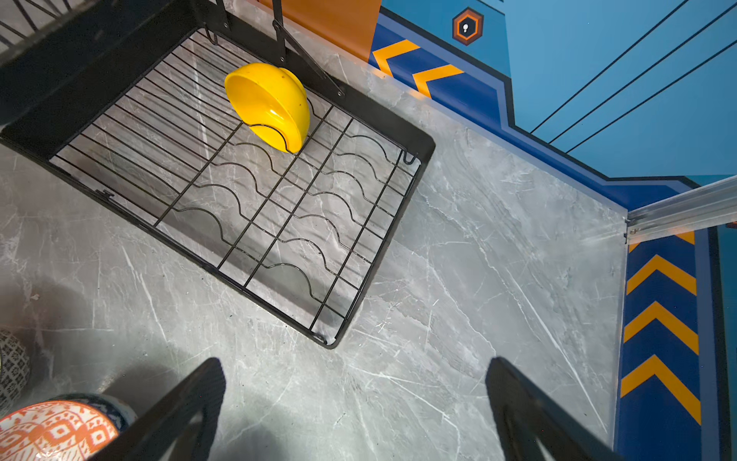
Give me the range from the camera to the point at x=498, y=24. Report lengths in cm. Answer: Somewhere near 35.8 centimetres.
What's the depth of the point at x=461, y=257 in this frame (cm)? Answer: It's 38.7 centimetres away.
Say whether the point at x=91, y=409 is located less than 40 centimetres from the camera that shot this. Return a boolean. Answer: True
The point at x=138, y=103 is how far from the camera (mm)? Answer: Somewhere near 366 millimetres.
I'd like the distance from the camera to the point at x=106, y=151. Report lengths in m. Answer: Approximately 0.342 metres.
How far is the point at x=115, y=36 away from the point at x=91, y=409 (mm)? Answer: Around 357 millimetres.
